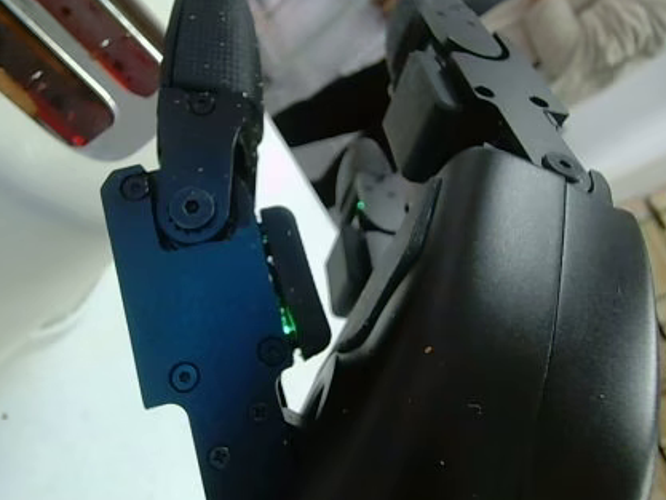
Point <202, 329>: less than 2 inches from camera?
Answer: No.
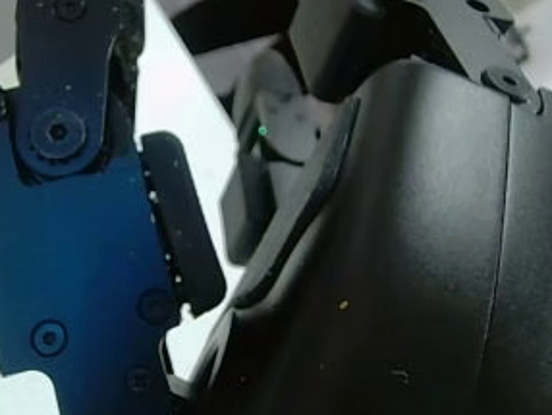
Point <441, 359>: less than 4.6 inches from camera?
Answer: Yes.
